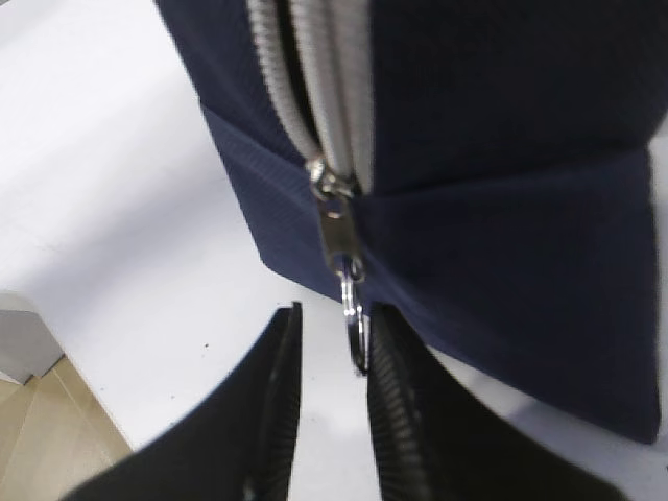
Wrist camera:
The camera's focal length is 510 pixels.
[request] What is the depth value of pixel <164, 458>?
A) 10.9 centimetres
B) 6.4 centimetres
C) 18.8 centimetres
[reply] B
[request] Who's closer to the camera, pixel <428, 357> or pixel <43, 410>?
A) pixel <428, 357>
B) pixel <43, 410>
[reply] A
[request] From this vantage point, how far off is pixel <216, 169>?
A) 54.8 centimetres
B) 28.5 centimetres
[reply] B
